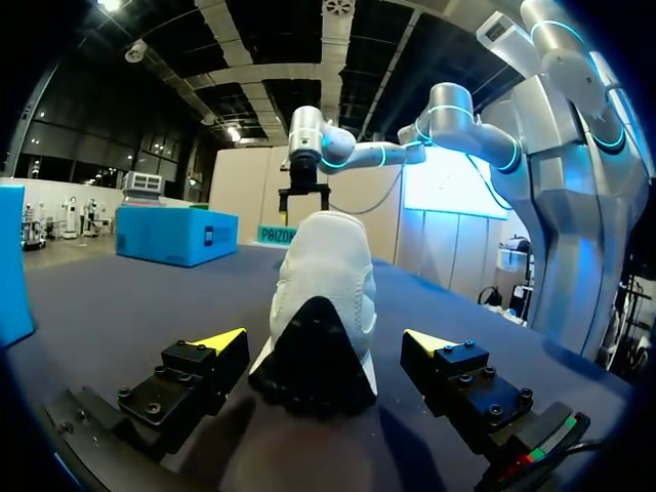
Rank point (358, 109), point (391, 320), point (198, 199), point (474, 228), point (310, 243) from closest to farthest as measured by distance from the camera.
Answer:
point (310, 243) → point (391, 320) → point (474, 228) → point (358, 109) → point (198, 199)

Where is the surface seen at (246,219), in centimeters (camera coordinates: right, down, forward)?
(-100.4, -39.0, 257.7)

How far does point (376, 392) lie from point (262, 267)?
50.6cm

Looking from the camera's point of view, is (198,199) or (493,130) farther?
(198,199)

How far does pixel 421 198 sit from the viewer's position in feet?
6.175

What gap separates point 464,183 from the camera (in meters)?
1.630

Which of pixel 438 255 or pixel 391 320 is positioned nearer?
pixel 391 320

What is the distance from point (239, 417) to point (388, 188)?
2406mm

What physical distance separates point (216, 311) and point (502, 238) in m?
3.341

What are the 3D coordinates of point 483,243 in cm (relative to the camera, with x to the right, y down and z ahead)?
(192.2, -9.2, 215.4)

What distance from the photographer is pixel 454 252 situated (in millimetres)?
2310

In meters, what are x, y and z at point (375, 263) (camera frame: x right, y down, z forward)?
(0.200, 0.053, 0.866)

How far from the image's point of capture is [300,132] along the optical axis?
53.7cm

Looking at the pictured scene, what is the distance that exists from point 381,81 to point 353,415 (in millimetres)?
5530

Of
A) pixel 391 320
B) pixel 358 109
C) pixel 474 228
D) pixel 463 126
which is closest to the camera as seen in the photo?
pixel 391 320

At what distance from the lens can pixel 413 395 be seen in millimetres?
129

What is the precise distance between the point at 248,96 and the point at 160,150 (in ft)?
9.159

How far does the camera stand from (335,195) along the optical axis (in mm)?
2294

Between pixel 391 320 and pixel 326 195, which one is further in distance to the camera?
pixel 326 195

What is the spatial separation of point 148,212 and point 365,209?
2.099 m

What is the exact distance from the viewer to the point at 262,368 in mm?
119

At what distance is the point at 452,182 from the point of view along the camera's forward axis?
1699 millimetres

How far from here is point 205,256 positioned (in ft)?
1.710
